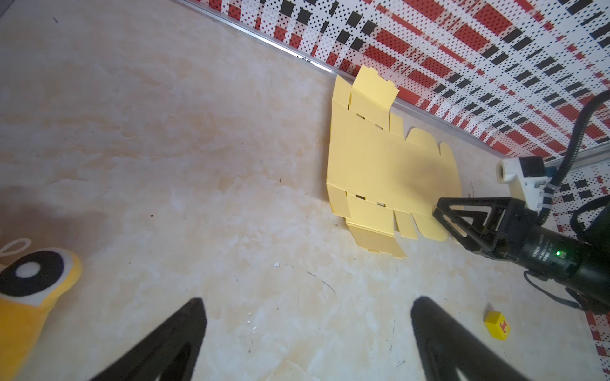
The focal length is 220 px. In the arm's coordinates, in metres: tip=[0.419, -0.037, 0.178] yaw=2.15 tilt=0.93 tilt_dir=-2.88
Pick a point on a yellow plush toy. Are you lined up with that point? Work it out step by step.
Yellow plush toy: at (58, 271)
Spot straight below the gripper: (247, 295)
Error right in the picture ≈ -0.141 m
Error up in the picture ≈ 0.019 m
Picture right, in the arm's axes = (cos(yaw), sin(yaw)) = (cos(2.15), sin(2.15)) = (-0.547, 0.837)
Picture up, in the arm's axes = (-sin(yaw), cos(yaw)) = (-0.837, -0.547)
Move = error right × picture right + error up × picture up = -0.141 × (-0.547, 0.837) + 0.019 × (-0.837, -0.547) = (0.061, -0.128) m
Goal = tip + move = (0.419, -0.037) + (0.061, -0.128) = (0.480, -0.165) m
Length of the move = √(0.061² + (-0.128)²) = 0.142 m
Lined up (within 0.02 m)? 0.142 ≥ 0.02, so no
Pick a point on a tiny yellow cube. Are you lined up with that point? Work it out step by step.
Tiny yellow cube: at (498, 327)
Spot straight below the gripper: (247, 295)
Error right in the picture ≈ 0.413 m
Error up in the picture ≈ -0.053 m
Picture right, in the arm's axes = (cos(yaw), sin(yaw)) = (cos(2.15), sin(2.15)) = (-0.547, 0.837)
Picture up, in the arm's axes = (-sin(yaw), cos(yaw)) = (-0.837, -0.547)
Move = error right × picture right + error up × picture up = 0.413 × (-0.547, 0.837) + (-0.053) × (-0.837, -0.547) = (-0.182, 0.375) m
Goal = tip + move = (0.419, -0.037) + (-0.182, 0.375) = (0.237, 0.338) m
Length of the move = √((-0.182)² + 0.375²) = 0.417 m
Lined up (within 0.02 m)? 0.417 ≥ 0.02, so no
